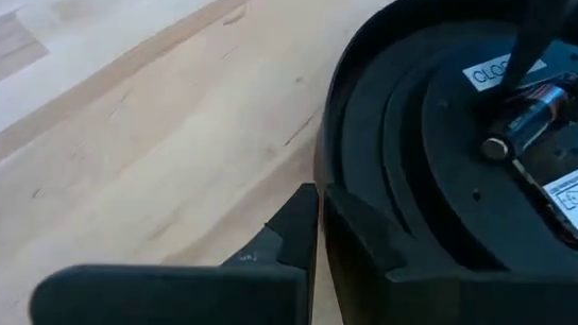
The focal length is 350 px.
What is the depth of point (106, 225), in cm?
15.2
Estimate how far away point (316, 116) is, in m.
0.19
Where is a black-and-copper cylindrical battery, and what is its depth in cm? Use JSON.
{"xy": [523, 123], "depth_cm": 13.8}
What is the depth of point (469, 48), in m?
0.17
